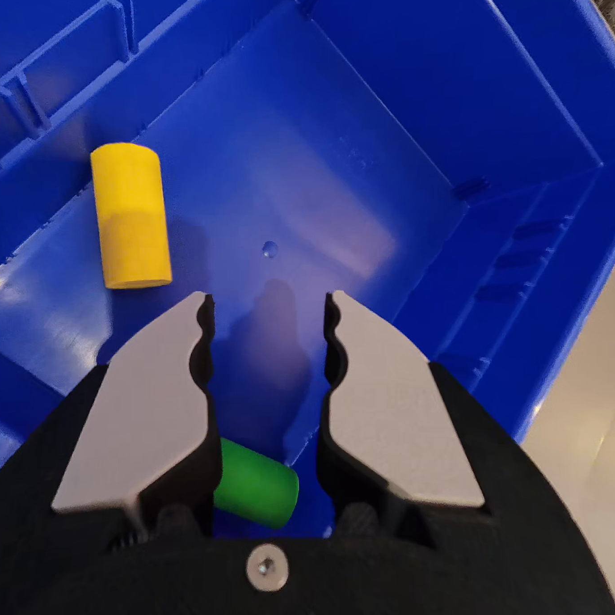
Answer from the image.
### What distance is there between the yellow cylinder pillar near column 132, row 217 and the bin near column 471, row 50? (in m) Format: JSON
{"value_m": 0.194}

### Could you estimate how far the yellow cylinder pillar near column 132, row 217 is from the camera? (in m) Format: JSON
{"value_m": 0.144}

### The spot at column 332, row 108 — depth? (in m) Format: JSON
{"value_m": 0.233}

